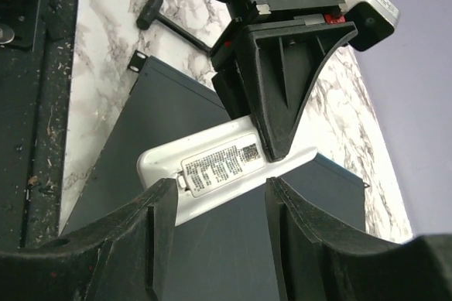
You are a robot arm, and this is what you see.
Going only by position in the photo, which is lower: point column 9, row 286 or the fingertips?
point column 9, row 286
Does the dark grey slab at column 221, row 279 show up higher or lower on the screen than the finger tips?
lower
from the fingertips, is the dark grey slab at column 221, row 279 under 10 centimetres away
no
